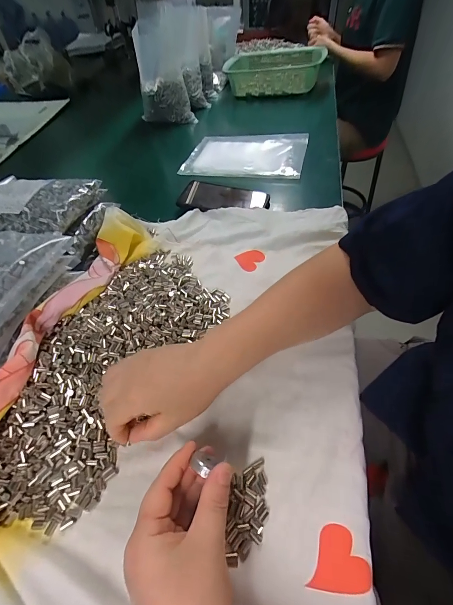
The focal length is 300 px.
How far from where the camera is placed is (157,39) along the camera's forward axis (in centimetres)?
82.2

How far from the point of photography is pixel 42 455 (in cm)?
29.5

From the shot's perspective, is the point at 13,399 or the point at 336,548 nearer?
the point at 336,548

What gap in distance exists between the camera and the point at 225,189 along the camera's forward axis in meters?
0.572

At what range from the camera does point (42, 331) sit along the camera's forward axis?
1.206 ft

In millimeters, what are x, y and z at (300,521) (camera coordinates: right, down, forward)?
(61, 182, 253)

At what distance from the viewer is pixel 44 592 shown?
0.750ft

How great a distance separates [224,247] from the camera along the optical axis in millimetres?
491

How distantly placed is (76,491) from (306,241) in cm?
42.6

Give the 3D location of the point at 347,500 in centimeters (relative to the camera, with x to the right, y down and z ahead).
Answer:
(10.3, 16.8, 25.9)

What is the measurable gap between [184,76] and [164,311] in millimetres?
802

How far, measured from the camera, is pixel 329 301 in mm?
303

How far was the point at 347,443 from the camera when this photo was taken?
0.942 ft

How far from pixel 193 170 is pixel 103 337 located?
0.461m

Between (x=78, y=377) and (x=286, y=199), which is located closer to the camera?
(x=78, y=377)

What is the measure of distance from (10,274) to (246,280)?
0.952ft

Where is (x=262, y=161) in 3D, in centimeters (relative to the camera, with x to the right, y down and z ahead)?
(7.5, -29.9, 64.5)

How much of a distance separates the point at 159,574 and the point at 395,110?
57.78 inches

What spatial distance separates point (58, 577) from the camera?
0.234 m

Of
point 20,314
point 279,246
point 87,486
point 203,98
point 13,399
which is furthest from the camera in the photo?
point 203,98

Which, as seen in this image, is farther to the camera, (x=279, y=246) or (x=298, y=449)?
(x=279, y=246)

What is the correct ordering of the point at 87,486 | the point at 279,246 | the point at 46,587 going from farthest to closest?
the point at 279,246
the point at 87,486
the point at 46,587

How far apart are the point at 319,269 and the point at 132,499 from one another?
283 millimetres
